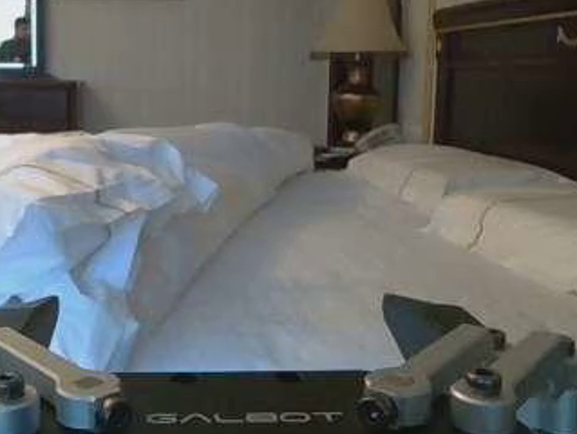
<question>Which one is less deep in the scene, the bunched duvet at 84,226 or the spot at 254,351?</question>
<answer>The bunched duvet at 84,226</answer>
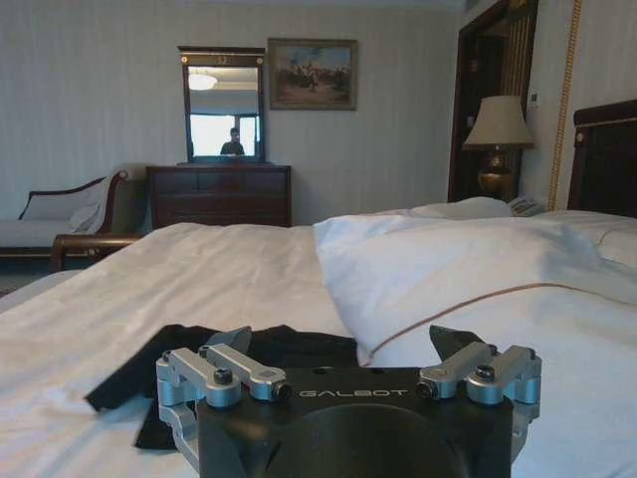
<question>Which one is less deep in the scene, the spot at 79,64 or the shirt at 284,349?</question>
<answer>The shirt at 284,349</answer>
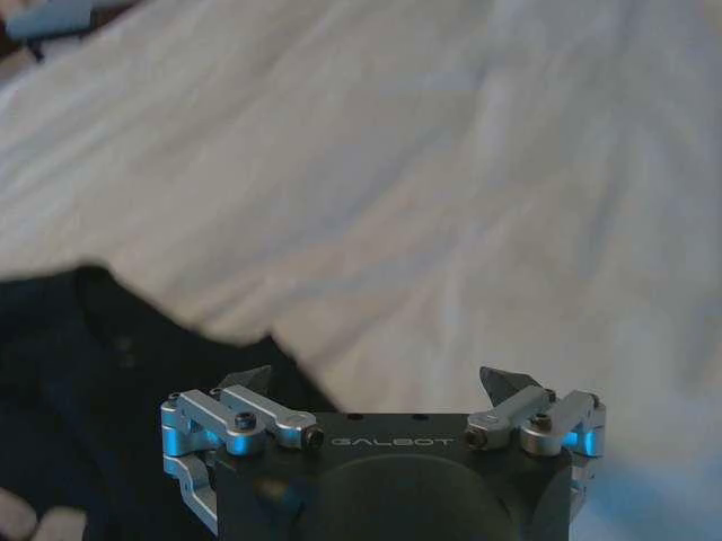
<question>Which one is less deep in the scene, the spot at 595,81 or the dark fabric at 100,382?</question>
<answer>The dark fabric at 100,382</answer>
